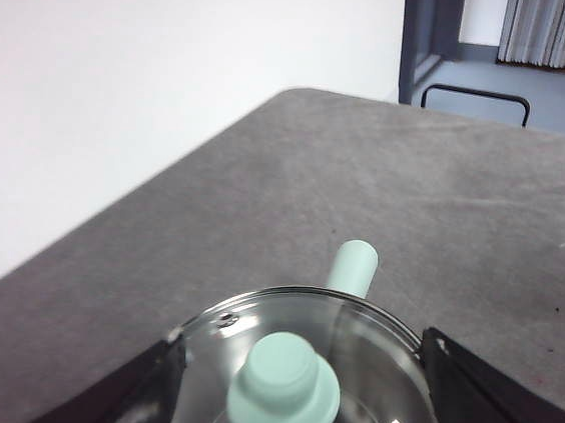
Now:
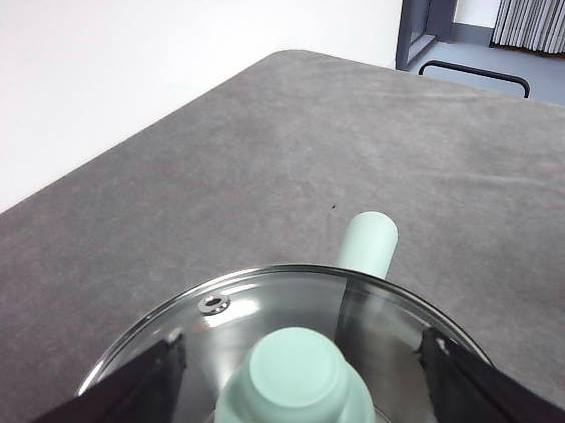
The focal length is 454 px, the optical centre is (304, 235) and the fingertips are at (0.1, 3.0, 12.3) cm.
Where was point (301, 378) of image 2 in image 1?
[284, 365]
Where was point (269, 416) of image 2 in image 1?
[262, 392]
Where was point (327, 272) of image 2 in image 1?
[315, 292]
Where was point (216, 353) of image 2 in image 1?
[230, 357]
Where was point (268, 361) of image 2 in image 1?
[262, 354]
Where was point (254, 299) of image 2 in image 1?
[258, 314]
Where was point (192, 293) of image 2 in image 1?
[211, 311]
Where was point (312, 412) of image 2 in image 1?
[292, 388]
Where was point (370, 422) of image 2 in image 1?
[336, 396]
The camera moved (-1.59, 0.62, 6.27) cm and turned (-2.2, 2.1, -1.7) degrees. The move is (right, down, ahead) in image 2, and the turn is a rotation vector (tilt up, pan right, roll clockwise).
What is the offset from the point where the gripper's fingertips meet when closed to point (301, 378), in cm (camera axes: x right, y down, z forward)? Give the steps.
In image 1: (284, 365)
Lens distortion: small
With the camera's turn undone = (284, 365) rotated by (2.2, -2.1, 1.7) degrees = (264, 346)
Parallax in x = 264 - 301 = -37 px
Pixels from centre = 264 - 304 = -40 px
Depth = (focal length * move right - pixels from centre * move ahead) / parallax = (454 * (-1.59) - (-40) * 6.27) / (-37) = (-721.86 - (-250.8)) / (-37) = -471.06 / (-37) = 12.7 cm
Right of the camera = (x - centre x) * depth / focal length = (301 - 304) * 12.7 / 454 = -0.1 cm
Down from the camera = (y - centre y) * depth / focal length = (378 - 235) * 12.7 / 454 = 4.0 cm
Offset = (right, down, depth) - fingertips = (-0.1, 4.0, 12.7) - (0.1, 3.0, 12.3) = (-0.2, 1.0, 0.4) cm
Between the fingers? maybe
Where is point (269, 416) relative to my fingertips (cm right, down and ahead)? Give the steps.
In image 1: (262, 392)
Lens distortion: small
With the camera's turn undone = (262, 392) rotated by (2.2, -2.1, 1.7) degrees = (241, 372)
Parallax in y = 372 - 416 = -44 px
Pixels from centre = 372 - 235 = 137 px
Depth = (focal length * move down - pixels from centre * move ahead) / parallax = (454 * 0.62 - 137 * 6.27) / (-44) = (281.48 - 858.99) / (-44) = -577.51 / (-44) = 13.1 cm
Right of the camera = (x - centre x) * depth / focal length = (269 - 304) * 13.1 / 454 = -1.0 cm
Down from the camera = (y - centre y) * depth / focal length = (416 - 235) * 13.1 / 454 = 5.2 cm
Offset = (right, down, depth) - fingertips = (-1.0, 5.2, 13.1) - (0.1, 3.0, 12.3) = (-1.1, 2.2, 0.8) cm
Between the fingers? no
